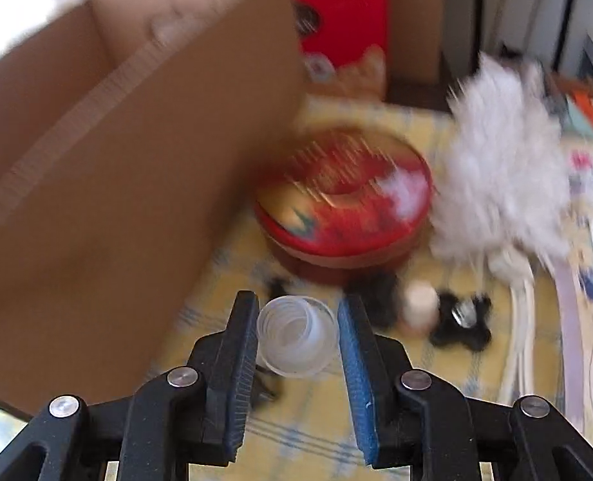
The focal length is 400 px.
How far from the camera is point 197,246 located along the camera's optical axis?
0.791 feet

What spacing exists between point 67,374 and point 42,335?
0.03 m

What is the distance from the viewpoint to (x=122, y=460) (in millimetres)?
56

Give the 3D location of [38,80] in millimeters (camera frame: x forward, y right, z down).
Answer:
(318, -266, -157)

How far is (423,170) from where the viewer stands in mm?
238

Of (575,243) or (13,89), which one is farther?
(13,89)

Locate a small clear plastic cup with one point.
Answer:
[296, 337]

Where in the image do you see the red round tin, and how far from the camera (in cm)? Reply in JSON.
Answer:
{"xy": [343, 197], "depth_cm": 22.5}

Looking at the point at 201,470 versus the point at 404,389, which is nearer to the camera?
the point at 404,389

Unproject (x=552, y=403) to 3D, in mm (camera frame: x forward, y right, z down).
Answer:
(180, 146, 98)

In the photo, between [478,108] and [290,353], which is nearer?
[290,353]

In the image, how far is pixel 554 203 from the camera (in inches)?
8.34

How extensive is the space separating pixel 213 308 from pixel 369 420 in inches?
7.21

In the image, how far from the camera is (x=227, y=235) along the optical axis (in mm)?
277

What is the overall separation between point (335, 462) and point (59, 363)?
0.463 ft

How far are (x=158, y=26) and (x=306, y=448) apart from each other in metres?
0.39

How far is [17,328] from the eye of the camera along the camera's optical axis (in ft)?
0.41

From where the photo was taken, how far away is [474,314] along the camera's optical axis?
209mm

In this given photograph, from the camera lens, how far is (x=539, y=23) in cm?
75.5
